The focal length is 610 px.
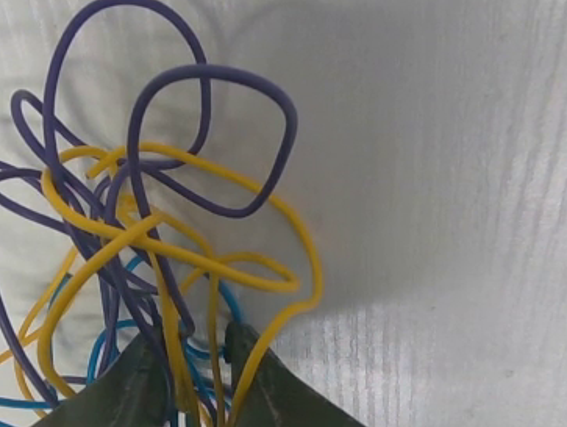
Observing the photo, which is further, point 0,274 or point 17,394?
point 17,394

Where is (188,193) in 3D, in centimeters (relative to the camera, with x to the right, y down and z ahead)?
(-2.0, -0.4, 12.9)

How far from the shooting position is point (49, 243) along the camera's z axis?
0.147m

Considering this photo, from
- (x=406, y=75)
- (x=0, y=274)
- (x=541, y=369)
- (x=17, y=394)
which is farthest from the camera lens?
(x=17, y=394)

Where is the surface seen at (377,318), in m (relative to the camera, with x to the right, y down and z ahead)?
(0.020, 0.023, 0.136)

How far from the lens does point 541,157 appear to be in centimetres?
11.5

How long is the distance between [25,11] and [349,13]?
0.065 m

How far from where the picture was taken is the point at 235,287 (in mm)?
138

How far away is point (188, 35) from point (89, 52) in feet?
0.074

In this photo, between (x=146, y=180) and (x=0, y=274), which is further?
(x=0, y=274)

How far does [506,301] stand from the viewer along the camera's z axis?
0.421 feet

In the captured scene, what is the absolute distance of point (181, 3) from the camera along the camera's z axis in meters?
0.115

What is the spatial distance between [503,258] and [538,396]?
0.036 m

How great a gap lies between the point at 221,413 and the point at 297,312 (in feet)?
0.099

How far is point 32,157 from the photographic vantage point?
0.136 metres

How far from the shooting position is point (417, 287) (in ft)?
0.430

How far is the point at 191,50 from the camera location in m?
0.118

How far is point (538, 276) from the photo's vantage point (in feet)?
0.409

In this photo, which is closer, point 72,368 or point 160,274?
point 160,274

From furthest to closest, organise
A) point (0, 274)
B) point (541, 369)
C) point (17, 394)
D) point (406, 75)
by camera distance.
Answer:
point (17, 394) → point (0, 274) → point (541, 369) → point (406, 75)

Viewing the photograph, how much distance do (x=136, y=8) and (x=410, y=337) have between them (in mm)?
89

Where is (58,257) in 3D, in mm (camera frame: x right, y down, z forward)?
(-57, 11, 148)

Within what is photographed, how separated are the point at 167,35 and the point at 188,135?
2.0 cm
